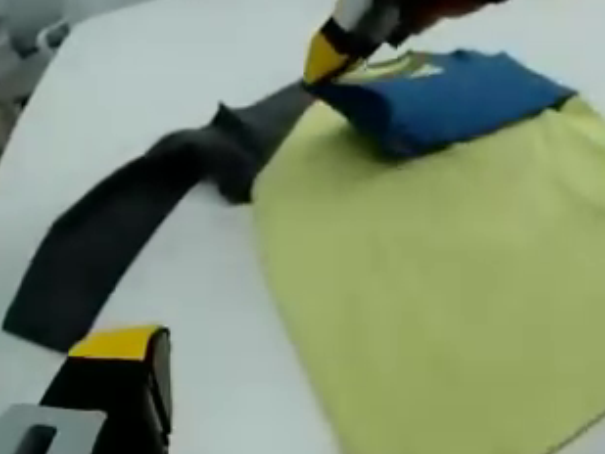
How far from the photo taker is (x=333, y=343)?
0.23 meters

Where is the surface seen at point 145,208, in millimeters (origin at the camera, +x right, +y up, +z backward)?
(-131, 10, -331)

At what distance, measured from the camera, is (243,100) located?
0.45 meters

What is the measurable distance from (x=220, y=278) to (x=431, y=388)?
149 mm

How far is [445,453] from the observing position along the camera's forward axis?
0.568 ft

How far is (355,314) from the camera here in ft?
0.79

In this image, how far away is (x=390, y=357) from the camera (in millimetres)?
217

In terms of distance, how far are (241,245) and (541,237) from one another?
207mm

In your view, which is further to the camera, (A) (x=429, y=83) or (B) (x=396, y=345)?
(A) (x=429, y=83)

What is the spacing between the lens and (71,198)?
359 mm

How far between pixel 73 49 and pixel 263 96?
0.57 metres

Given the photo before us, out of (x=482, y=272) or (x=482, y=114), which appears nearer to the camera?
(x=482, y=272)

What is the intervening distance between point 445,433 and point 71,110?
22.07 inches

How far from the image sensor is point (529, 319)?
0.21 meters

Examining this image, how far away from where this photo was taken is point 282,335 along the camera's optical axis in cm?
23.9

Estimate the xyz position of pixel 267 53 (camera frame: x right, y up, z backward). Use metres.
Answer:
(-0.055, 0.231, -0.535)

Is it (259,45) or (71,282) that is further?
(259,45)
